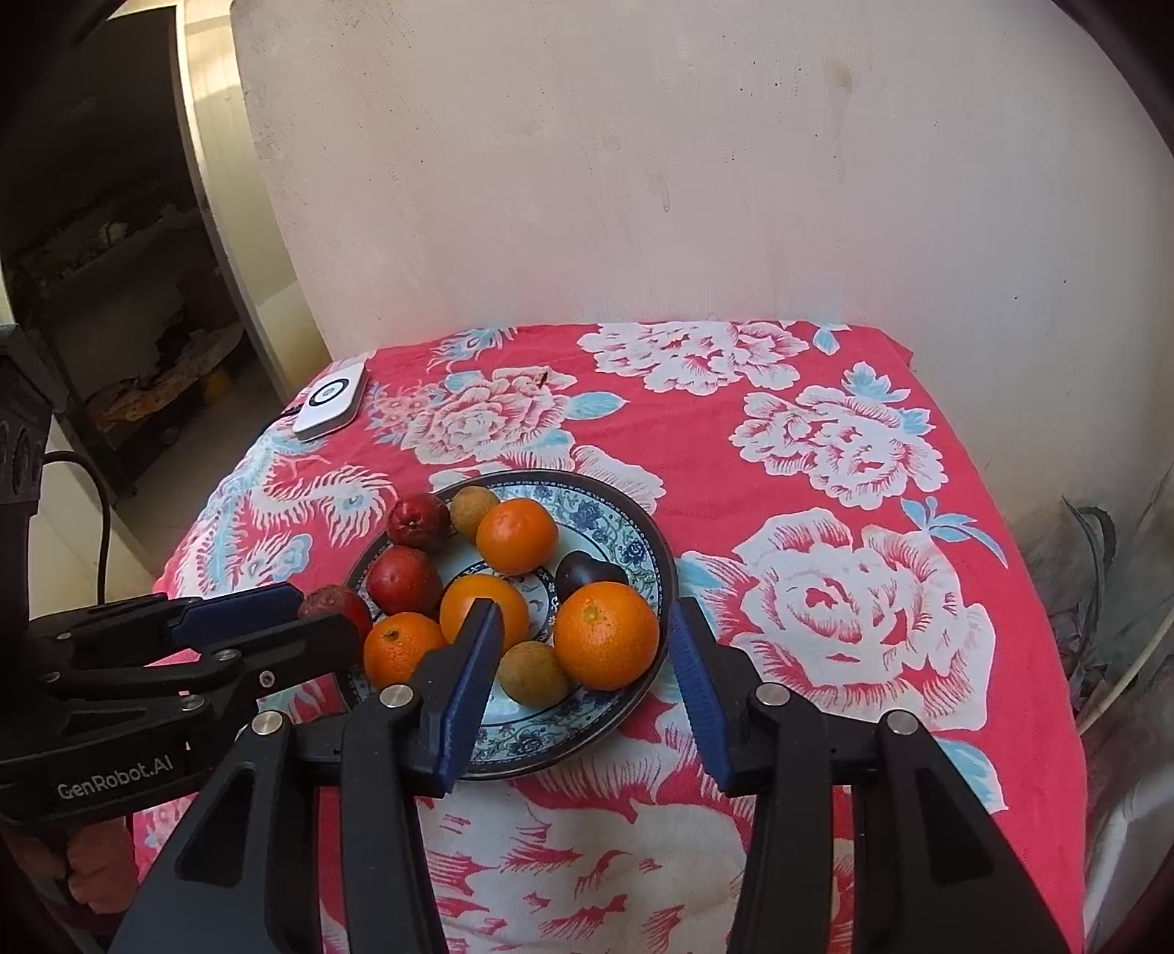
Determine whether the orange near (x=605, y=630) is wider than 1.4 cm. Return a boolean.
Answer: true
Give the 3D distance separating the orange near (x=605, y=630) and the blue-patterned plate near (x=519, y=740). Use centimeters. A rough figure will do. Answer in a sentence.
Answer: The straight-line distance between the orange near (x=605, y=630) and the blue-patterned plate near (x=519, y=740) is 5 cm.
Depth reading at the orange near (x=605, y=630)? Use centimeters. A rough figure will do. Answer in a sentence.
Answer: The range from the camera to the orange near (x=605, y=630) is 13 cm.
